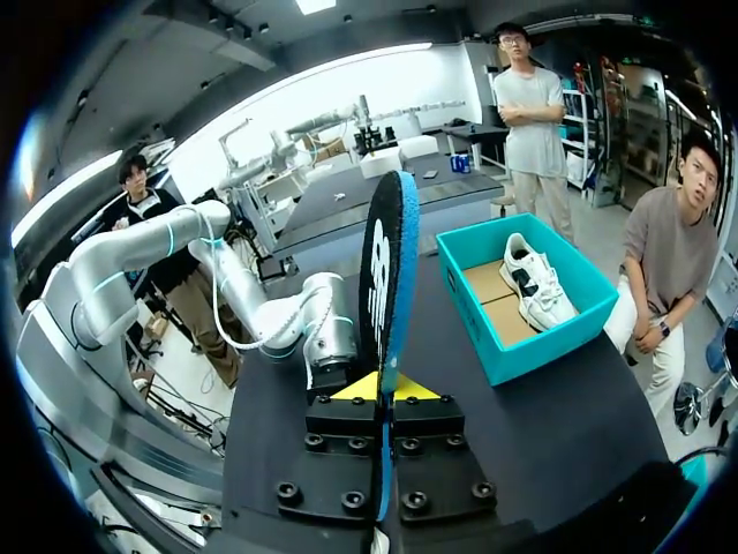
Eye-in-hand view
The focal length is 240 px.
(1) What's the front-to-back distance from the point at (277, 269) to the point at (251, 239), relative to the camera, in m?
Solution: 0.30 meters
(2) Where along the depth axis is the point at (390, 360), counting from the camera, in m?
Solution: 0.09 meters
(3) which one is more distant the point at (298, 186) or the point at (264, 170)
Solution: the point at (298, 186)
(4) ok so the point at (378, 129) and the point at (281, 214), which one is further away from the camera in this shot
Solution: the point at (378, 129)
